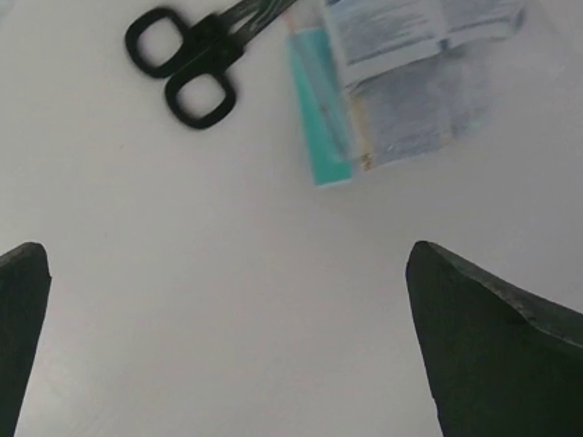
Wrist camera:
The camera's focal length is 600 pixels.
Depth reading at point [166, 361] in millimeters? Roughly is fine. 299
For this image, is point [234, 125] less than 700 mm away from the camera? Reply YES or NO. YES
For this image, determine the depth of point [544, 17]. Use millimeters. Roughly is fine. 327
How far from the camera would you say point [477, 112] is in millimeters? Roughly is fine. 315
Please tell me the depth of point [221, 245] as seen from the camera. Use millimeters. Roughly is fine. 299
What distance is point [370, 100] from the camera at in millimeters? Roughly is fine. 292
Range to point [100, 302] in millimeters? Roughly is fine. 288
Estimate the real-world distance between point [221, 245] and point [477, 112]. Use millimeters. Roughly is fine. 148
